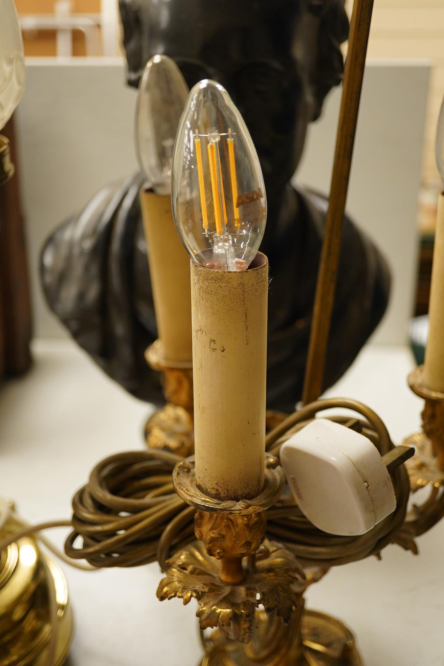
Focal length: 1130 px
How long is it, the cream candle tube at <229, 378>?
Approx. 8.7 centimetres.
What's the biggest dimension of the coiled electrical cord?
Approx. 15.1 centimetres.
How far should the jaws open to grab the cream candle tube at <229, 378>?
Approx. 2.8 centimetres.
